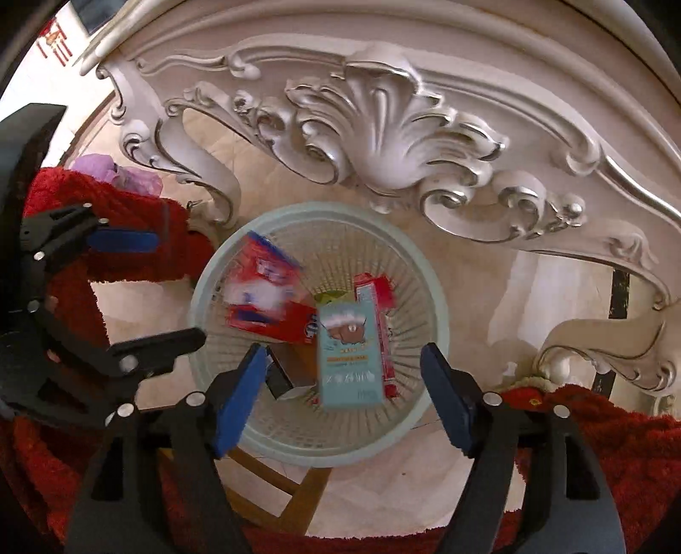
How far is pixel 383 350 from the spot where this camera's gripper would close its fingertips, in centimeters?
14.2

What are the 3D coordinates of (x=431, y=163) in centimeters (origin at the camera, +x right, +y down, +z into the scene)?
(4.9, -6.5, 13.1)

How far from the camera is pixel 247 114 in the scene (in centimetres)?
16.3

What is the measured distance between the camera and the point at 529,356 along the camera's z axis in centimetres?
39.3

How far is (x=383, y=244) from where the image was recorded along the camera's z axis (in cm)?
25.4

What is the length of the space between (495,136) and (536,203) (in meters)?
0.049

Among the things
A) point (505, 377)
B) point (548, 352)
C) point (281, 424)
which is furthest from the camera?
point (505, 377)

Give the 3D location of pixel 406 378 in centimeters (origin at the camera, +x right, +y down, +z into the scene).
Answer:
(5.9, 9.4, 23.4)

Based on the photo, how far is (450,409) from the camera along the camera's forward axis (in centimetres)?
7.7

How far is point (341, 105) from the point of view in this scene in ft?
0.383

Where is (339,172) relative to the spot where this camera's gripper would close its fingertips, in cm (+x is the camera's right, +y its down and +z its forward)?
(-0.4, -11.1, 4.3)

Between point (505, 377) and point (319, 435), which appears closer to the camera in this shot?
point (319, 435)

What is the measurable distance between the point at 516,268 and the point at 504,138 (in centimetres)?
44.3

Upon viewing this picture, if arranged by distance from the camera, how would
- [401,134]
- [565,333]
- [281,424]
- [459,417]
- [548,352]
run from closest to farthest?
[459,417], [401,134], [281,424], [565,333], [548,352]

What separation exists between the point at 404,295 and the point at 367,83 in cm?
20.7

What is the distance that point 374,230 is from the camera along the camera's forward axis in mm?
247

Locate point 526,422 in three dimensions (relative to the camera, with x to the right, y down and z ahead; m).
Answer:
(0.058, 0.046, 0.059)

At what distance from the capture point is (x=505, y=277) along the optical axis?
44.1cm

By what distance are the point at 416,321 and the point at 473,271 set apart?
0.909ft

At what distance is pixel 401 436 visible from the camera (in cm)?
18.4

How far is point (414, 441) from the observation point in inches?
14.73

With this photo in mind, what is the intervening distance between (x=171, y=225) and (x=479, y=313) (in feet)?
1.783

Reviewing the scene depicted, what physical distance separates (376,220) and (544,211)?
0.499 feet

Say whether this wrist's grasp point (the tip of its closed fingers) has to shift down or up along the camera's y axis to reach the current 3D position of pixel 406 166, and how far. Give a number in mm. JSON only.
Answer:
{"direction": "up", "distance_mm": 101}

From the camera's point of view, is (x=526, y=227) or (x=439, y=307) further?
(x=439, y=307)

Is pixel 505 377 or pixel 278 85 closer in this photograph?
pixel 278 85

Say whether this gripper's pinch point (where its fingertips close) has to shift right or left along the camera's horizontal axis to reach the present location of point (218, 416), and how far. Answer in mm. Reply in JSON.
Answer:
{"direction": "left", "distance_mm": 38}
